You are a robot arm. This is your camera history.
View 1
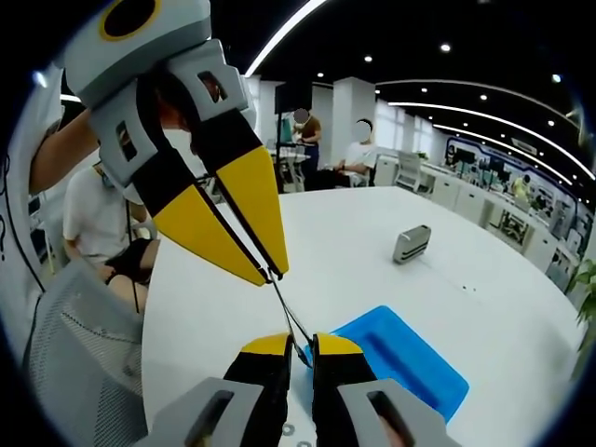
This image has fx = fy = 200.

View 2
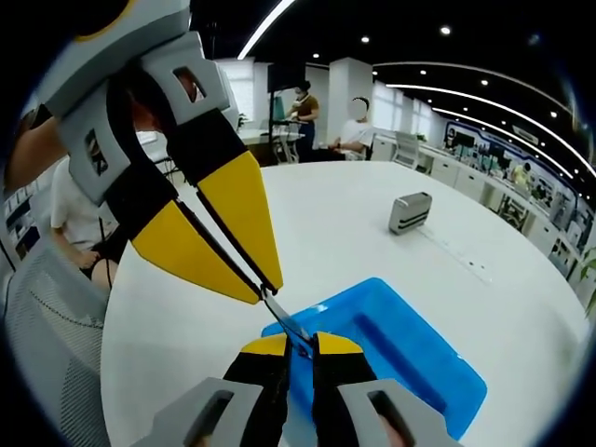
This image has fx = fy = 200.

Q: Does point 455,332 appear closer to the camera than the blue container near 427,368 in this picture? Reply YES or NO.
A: NO
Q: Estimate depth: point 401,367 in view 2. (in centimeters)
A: 14.0 cm
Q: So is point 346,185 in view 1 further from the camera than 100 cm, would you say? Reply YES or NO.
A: YES
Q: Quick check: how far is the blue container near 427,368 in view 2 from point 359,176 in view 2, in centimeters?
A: 60.8 cm
